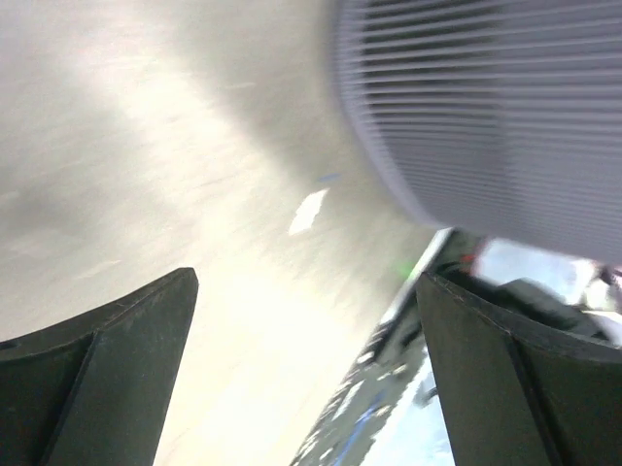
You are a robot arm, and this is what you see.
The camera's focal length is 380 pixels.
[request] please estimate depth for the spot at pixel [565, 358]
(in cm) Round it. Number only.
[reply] 7
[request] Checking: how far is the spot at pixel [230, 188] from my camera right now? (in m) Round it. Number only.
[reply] 0.21
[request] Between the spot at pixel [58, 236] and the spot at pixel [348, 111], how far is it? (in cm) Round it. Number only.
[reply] 17
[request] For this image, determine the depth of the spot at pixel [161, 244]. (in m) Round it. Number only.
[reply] 0.20
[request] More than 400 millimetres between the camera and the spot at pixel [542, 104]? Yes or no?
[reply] no
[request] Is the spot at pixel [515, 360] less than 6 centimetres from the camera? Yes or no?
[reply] no
